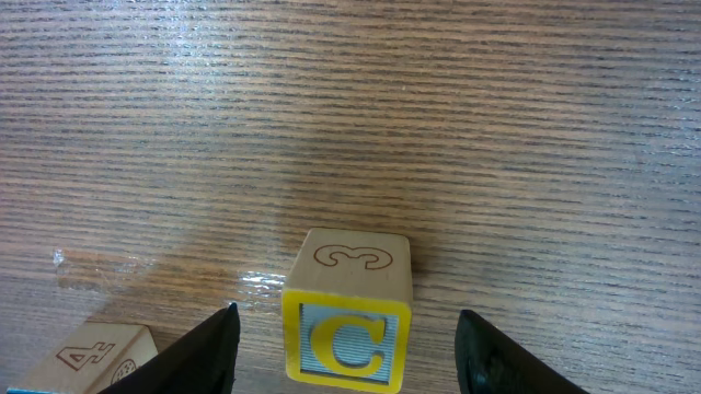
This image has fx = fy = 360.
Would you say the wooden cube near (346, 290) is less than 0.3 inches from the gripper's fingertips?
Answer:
no
